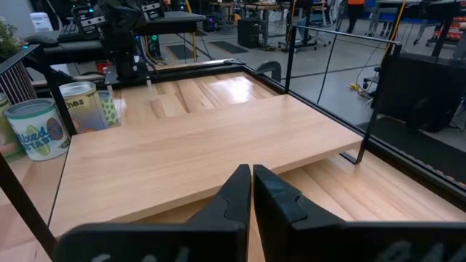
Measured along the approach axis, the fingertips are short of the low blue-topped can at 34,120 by 24 centimetres.
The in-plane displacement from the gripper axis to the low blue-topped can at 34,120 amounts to 31 centimetres left and 5 centimetres down.
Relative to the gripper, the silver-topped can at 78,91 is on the left.
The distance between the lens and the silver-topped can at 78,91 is 39 centimetres.
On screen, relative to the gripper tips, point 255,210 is lower.
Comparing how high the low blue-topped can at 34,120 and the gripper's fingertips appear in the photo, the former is higher.
